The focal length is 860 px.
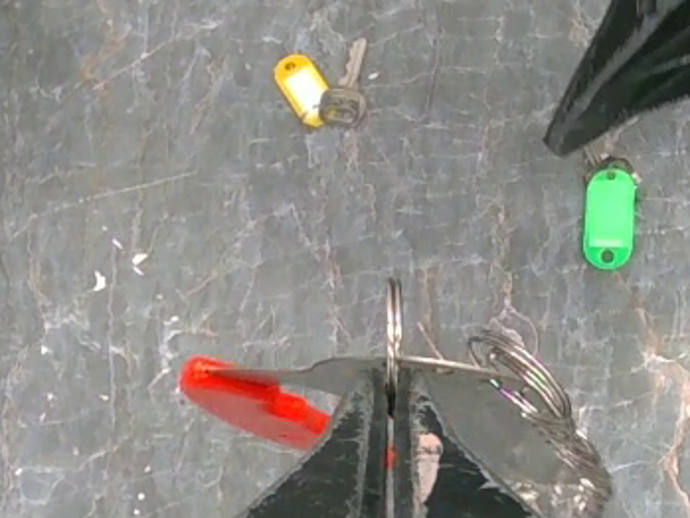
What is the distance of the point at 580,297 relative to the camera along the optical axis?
387mm

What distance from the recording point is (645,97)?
0.917ft

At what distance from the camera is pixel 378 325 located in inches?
16.23

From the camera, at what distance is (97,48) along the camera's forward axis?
522mm

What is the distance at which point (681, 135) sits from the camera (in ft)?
1.305

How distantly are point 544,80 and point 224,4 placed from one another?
195 millimetres

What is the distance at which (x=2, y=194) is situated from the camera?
19.97 inches

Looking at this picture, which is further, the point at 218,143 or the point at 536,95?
the point at 218,143

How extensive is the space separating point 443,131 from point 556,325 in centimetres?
11.7

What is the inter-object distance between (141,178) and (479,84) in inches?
7.55

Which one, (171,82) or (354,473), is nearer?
(354,473)

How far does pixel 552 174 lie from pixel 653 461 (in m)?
0.143

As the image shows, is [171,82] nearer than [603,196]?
No

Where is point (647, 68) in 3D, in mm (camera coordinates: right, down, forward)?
(96, -60, 266)

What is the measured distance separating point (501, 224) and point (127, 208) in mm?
206

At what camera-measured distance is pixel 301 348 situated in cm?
42.1

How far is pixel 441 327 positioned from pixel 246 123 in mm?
161

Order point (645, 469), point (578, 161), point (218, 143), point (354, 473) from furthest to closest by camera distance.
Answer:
point (218, 143) → point (578, 161) → point (645, 469) → point (354, 473)

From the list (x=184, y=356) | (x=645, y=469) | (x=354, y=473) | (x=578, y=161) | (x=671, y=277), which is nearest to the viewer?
(x=354, y=473)

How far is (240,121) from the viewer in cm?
47.5

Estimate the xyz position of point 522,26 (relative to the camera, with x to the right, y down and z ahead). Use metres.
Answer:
(0.093, -0.121, 0.442)

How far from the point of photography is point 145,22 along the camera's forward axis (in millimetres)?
518

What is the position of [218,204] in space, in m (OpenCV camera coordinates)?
(-0.066, -0.029, 0.462)
